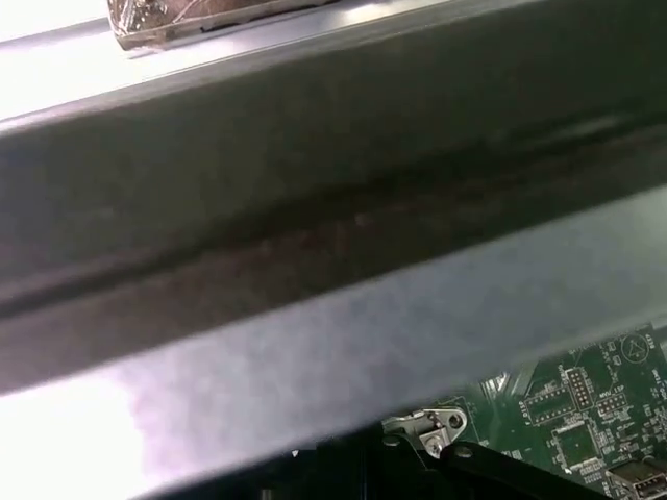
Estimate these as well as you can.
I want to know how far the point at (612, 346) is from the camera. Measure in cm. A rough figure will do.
roughly 18 cm

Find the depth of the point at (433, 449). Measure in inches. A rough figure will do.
roughly 6 in

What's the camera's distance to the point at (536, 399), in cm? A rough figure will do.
roughly 17 cm

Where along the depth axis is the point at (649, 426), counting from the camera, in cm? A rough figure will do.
roughly 17 cm

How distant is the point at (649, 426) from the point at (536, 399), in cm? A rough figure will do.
roughly 5 cm

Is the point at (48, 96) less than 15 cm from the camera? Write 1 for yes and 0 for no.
0

